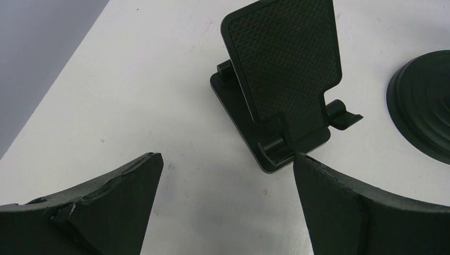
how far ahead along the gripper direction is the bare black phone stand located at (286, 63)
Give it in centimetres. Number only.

4

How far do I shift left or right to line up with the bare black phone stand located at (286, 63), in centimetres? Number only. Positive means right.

+4

